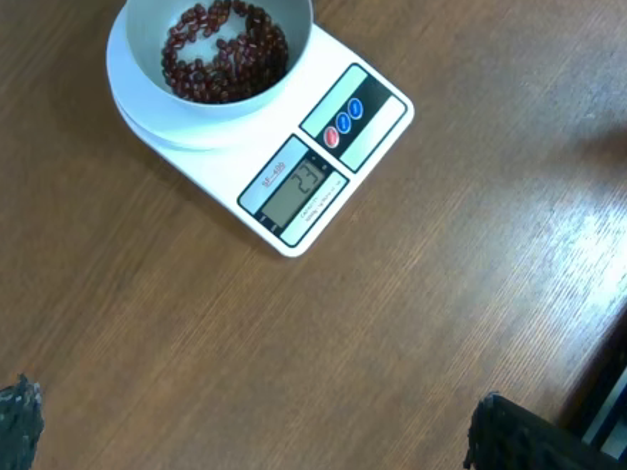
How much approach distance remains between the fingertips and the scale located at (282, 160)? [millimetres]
267mm.

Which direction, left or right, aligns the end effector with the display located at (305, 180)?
Right.

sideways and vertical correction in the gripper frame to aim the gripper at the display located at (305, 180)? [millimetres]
The gripper should go 32mm right and 30mm down.

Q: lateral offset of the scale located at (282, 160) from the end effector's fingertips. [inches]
It comes to 0.6in right.

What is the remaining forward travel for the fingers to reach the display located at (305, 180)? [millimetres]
About 261mm, forward only.

